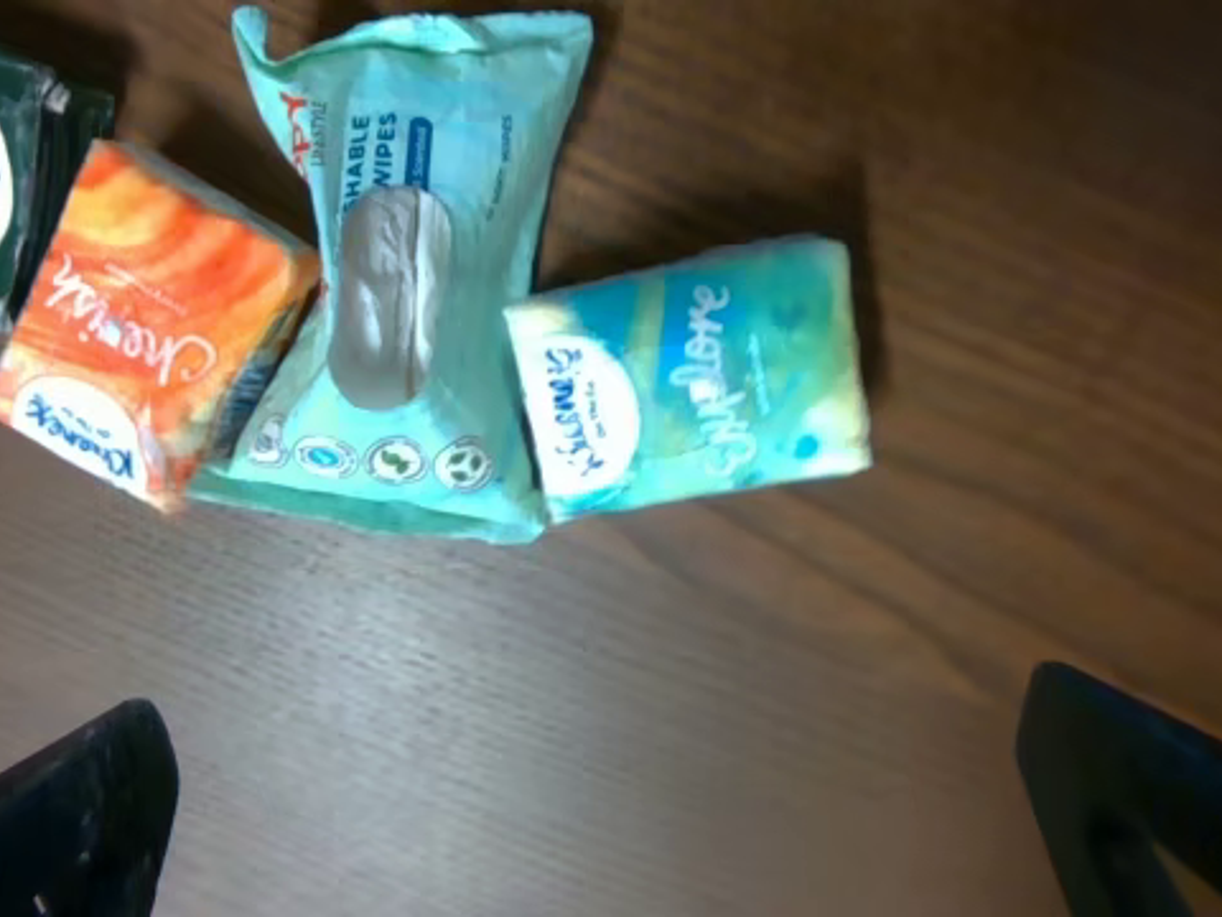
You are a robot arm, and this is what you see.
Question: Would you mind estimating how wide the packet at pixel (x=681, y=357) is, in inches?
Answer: Width-wise, the packet at pixel (x=681, y=357) comes in at 2.0 inches.

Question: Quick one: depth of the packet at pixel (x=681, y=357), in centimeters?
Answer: The range from the camera to the packet at pixel (x=681, y=357) is 17.5 centimeters.

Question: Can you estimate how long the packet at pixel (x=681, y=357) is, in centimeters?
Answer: Physically, the packet at pixel (x=681, y=357) is about 7.0 centimeters in length.

